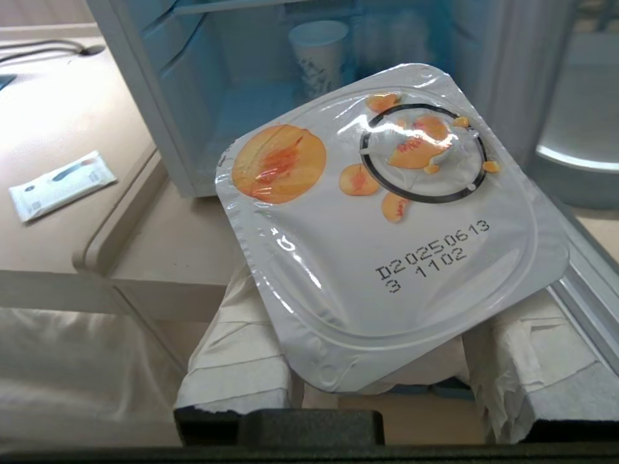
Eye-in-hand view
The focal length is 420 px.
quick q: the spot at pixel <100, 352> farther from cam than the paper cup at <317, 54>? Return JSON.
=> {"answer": true}
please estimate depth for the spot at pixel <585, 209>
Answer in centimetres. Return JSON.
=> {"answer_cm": 44.6}
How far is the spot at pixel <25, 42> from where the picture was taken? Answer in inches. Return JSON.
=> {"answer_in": 40.3}
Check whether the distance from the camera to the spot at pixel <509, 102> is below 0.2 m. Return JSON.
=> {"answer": false}
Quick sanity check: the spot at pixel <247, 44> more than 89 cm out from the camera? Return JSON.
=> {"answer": false}
